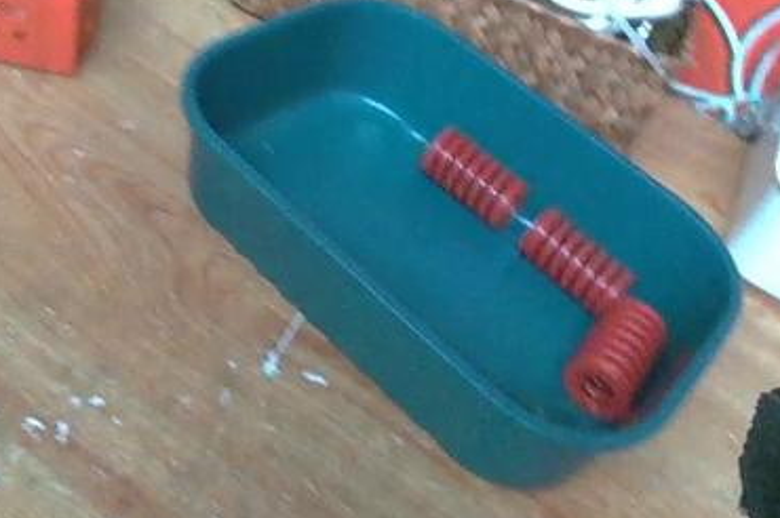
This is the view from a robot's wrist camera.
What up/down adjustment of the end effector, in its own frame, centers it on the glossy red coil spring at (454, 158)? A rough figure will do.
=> down: 12 centimeters
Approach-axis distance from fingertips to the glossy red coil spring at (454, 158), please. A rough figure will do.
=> 30 centimeters
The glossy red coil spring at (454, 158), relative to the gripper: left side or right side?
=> right
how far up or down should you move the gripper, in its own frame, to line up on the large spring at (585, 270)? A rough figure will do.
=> down: 15 centimeters
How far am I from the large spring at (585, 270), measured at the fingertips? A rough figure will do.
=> 31 centimeters
